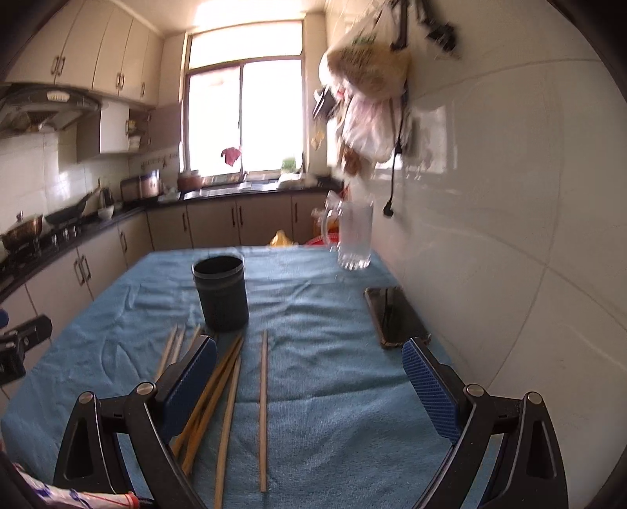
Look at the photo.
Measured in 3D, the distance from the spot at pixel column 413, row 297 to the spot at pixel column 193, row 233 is 1.503 meters.
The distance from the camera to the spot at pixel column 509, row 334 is 0.285 meters.
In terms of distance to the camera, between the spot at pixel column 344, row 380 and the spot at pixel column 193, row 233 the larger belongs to the spot at pixel column 193, row 233.
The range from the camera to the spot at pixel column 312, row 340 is 0.344 meters.
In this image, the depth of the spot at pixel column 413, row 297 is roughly 0.656 meters.
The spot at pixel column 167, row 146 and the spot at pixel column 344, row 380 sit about 2.387 meters from each other.
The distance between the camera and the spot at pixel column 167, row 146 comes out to 1.739 meters.
